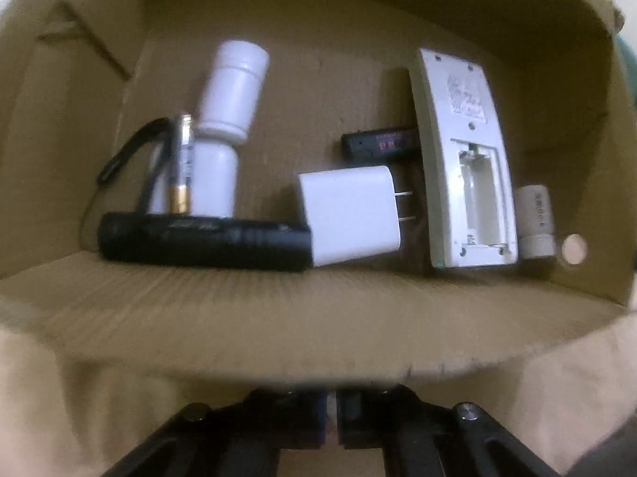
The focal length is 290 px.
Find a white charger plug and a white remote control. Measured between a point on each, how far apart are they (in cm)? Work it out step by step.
White charger plug: at (349, 215), depth ≈ 11.6 cm
White remote control: at (465, 155), depth ≈ 12.5 cm
Offset in the image plane ≈ 6.7 cm
Depth offset = 12.5 - 11.6 = 0.9 cm
Straight-line distance = √(offset in the image plane² + depth offset²) = √(6.7² + 0.9²) = 6.8 cm
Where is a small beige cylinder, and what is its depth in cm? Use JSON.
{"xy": [536, 227], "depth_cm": 13.8}
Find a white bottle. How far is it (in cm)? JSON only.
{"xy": [230, 122], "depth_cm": 10.7}
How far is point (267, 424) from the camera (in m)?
0.065
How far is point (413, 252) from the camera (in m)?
0.149
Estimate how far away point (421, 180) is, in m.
0.145
